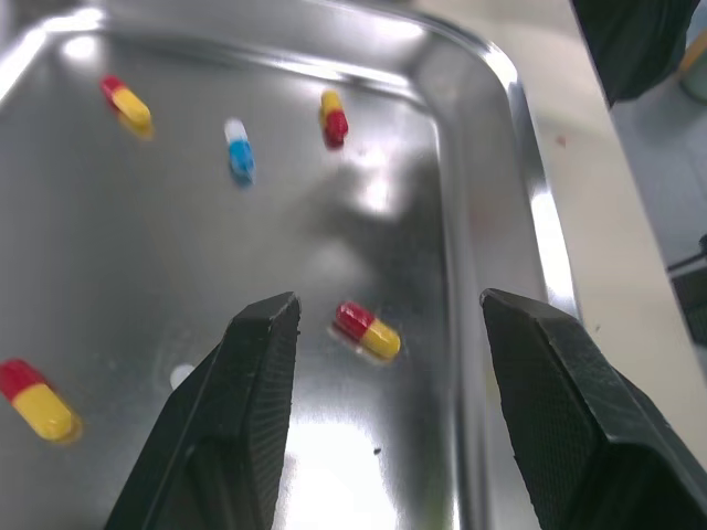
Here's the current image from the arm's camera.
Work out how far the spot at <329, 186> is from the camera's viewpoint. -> 15.2 cm.
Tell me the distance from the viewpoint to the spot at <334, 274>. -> 13.4 cm.
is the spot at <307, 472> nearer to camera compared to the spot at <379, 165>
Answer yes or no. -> Yes.
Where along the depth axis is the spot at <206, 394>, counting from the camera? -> 6.5 cm.
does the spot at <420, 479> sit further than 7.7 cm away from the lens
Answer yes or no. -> Yes.
